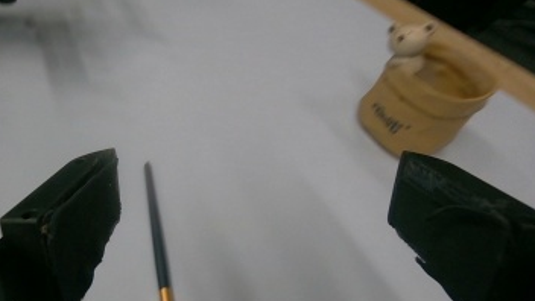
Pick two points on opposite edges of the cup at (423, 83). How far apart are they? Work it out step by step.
Physical size ≈ 9.7 cm
Edges: (377, 141), (452, 49)
Size in pixels = √((452 − 377)² + (141 − 49)²) = 119 px
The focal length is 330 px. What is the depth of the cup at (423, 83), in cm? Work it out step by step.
Distance from the camera = focal length × physical size / size in pixels = 330 × 9.7 / 119 = 26.9 cm
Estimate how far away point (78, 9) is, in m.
0.447
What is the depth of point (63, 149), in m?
0.297
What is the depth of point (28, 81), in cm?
35.5
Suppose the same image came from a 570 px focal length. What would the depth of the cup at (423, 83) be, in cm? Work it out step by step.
Distance from the camera = focal length × physical size / size in pixels = 570 × 9.7 / 119 = 46.5 cm
